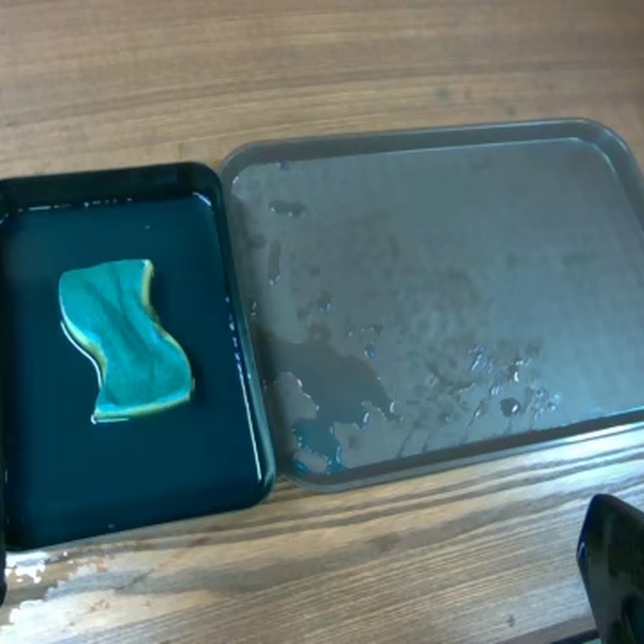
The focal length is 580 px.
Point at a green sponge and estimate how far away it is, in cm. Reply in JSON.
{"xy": [110, 322], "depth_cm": 41.4}
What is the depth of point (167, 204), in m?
0.483
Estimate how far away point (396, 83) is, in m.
0.570
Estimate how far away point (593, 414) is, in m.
0.471
